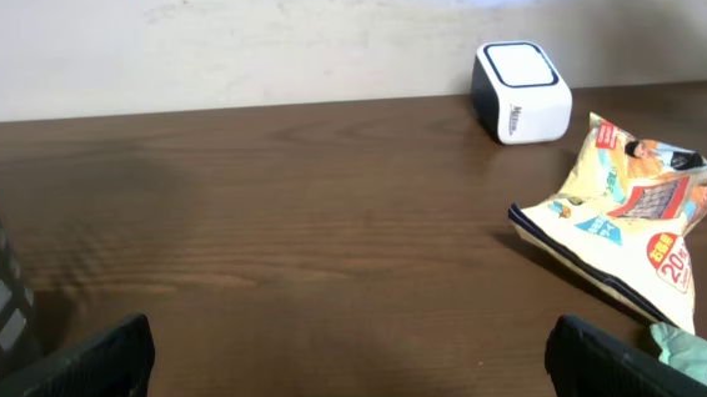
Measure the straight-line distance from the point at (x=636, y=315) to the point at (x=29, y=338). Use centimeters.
39.2 cm.

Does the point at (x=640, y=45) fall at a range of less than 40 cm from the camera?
No.

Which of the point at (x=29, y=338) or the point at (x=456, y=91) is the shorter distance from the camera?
The point at (x=29, y=338).

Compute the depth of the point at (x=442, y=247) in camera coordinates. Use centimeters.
34.3 cm.

